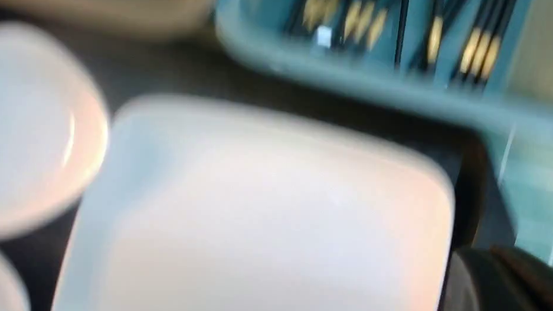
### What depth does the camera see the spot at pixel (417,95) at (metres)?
0.284

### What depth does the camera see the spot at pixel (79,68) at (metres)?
0.356

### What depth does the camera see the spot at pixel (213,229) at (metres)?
0.363

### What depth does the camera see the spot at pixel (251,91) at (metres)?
0.366

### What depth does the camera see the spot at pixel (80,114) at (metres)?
0.356

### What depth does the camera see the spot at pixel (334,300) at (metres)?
0.360

